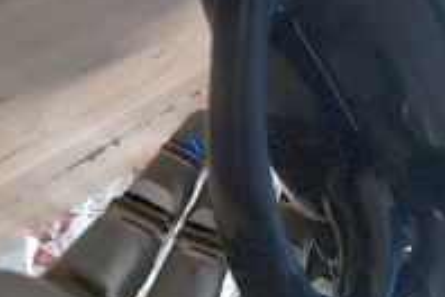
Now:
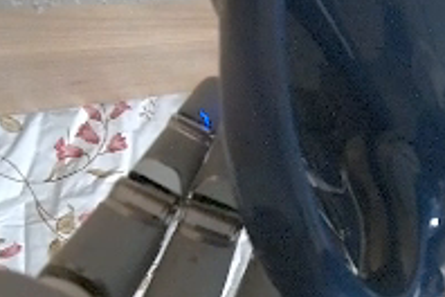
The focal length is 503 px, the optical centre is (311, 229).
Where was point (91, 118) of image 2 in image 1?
[42, 239]
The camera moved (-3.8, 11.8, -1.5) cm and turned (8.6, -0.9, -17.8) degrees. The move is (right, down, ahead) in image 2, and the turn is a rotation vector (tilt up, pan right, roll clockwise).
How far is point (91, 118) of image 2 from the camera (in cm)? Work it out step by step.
Match in image 1: (42, 239)
Lens distortion: small, but non-square pixels can throw off triangulation
Depth by eye ≈ 56.7 cm
